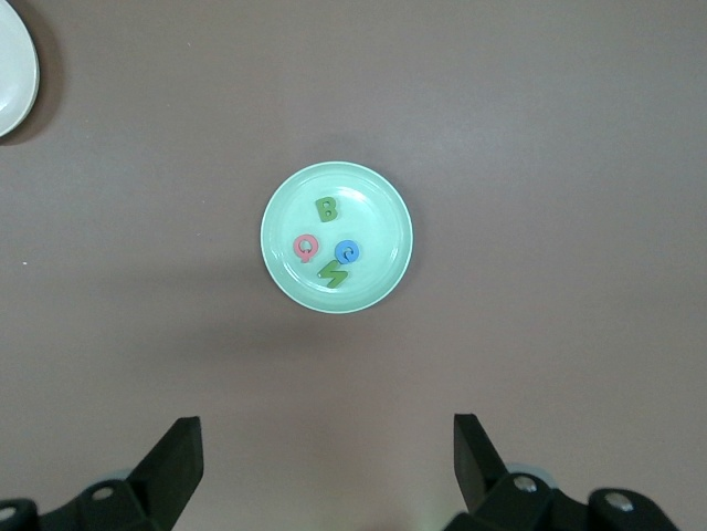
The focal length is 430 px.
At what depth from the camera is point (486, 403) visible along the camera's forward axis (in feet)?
2.016

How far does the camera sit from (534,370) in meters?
0.605

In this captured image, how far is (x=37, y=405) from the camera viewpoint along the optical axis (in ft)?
2.079

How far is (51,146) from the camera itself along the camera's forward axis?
57.3 cm

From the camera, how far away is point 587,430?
0.618 meters

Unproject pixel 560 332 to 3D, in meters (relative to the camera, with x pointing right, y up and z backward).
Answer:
(0.286, -0.091, -0.595)

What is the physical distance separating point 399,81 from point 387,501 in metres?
0.602

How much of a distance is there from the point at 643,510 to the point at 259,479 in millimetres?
648

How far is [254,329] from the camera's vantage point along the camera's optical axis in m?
0.606

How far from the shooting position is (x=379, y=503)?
64.5 cm

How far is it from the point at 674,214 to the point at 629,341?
182mm

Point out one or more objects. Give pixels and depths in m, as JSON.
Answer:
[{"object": "blue letter", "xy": [345, 252], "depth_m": 0.578}, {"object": "pink letter", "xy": [306, 247], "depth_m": 0.579}]

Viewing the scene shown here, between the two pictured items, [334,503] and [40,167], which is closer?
[40,167]

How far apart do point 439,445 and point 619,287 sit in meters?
0.338

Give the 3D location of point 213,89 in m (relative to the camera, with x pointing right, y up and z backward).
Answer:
(-0.186, 0.233, -0.556)

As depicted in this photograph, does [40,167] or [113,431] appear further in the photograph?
[113,431]

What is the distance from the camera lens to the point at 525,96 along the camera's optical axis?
21.54 inches

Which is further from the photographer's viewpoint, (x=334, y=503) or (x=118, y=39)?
(x=334, y=503)
